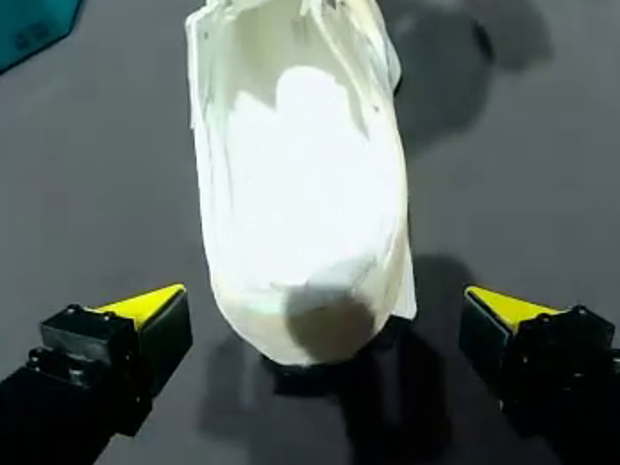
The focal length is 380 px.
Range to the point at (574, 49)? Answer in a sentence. The point at (574, 49) is at a depth of 21.7 cm.
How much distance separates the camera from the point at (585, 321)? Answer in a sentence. Seen from the camera, the point at (585, 321) lies at a depth of 6.6 cm.
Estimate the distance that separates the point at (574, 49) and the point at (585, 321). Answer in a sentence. A straight line from the point at (574, 49) to the point at (585, 321) would be 26.4 cm long.
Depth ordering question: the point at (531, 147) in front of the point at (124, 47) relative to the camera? yes
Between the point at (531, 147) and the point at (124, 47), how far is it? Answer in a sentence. The distance from the point at (124, 47) to the point at (531, 147) is 34.9 cm.
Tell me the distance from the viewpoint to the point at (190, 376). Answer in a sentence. Seen from the camera, the point at (190, 376) lies at a depth of 21.1 cm.
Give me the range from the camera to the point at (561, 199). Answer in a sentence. The picture puts the point at (561, 199) at a depth of 19.7 cm.
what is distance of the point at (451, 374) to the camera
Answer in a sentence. Relative to the camera, the point at (451, 374) sits at a depth of 18.8 cm.
